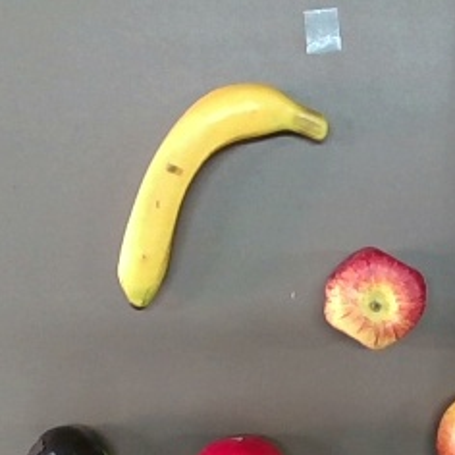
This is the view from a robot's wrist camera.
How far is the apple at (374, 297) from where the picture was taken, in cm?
I'd say 49.2 cm.
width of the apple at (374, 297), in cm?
About 6.4 cm.
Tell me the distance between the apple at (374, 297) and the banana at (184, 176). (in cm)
Roughly 15.3 cm.
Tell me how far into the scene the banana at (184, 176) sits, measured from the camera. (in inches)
20.2 in or so.
